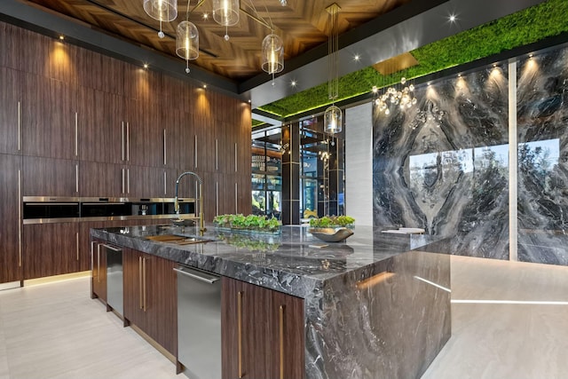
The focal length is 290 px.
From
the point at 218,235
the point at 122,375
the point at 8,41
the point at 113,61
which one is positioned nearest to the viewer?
the point at 122,375

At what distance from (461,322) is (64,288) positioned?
15.1ft

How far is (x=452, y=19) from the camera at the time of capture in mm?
3736

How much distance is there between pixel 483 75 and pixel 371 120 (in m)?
2.51

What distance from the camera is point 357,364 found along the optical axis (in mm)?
1195

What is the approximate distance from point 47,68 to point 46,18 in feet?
2.11

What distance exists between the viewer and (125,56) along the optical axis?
4680 millimetres

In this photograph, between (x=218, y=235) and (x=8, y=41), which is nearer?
(x=218, y=235)

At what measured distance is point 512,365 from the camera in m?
1.99

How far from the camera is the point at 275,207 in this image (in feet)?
31.6

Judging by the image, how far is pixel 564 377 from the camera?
186 cm

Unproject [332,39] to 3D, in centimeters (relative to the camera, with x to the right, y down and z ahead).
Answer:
(77, -238, 459)

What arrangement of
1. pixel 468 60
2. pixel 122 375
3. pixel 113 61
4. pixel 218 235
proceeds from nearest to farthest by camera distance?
pixel 122 375
pixel 218 235
pixel 113 61
pixel 468 60

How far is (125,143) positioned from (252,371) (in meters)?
4.58

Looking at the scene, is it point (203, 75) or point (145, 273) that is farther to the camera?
point (203, 75)

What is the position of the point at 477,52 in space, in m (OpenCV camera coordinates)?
(3.61, -2.56, 5.42)

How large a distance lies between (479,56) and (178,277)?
259 inches

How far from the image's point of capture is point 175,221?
9.51ft

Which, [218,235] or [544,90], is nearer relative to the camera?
[218,235]

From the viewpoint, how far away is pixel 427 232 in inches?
260

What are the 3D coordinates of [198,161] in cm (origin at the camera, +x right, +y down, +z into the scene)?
(-173, -57, 584)

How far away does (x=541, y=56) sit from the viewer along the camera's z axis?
5262mm

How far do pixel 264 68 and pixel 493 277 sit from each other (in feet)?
14.7
